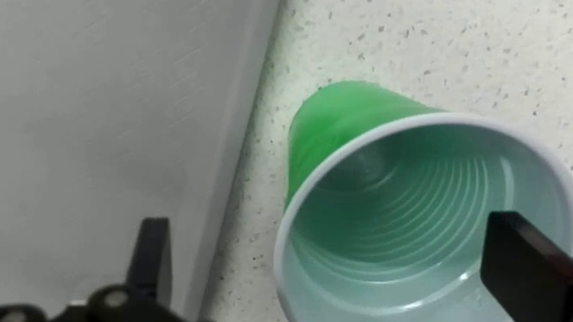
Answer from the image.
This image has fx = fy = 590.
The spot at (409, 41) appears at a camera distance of 27 cm.
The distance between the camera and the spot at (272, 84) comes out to 27 cm.
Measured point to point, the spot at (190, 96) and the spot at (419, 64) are 10 cm apart.
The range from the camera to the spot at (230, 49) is 26 cm.
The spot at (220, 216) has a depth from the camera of 29 cm.
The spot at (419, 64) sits 28 cm from the camera.
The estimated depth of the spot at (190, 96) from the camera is 27 cm.
